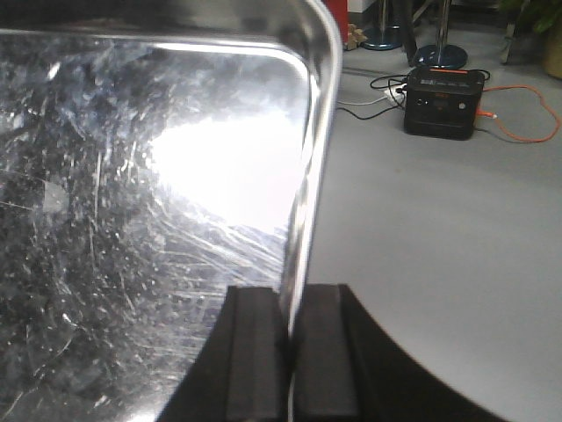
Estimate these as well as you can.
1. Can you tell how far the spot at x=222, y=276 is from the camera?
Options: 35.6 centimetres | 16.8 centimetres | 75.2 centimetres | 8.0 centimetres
16.8 centimetres
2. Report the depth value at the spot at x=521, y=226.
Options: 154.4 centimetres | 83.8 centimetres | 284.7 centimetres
154.4 centimetres
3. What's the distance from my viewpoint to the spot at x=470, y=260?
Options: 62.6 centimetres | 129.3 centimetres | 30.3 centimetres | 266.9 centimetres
129.3 centimetres
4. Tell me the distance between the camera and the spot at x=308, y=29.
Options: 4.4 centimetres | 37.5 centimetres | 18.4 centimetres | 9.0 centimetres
18.4 centimetres
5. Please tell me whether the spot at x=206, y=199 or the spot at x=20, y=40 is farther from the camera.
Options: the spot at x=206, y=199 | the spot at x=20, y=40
the spot at x=20, y=40
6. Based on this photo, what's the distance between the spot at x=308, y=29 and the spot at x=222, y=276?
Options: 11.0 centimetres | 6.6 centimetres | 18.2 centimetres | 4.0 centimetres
11.0 centimetres
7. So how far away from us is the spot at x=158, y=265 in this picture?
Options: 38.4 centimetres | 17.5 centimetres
17.5 centimetres
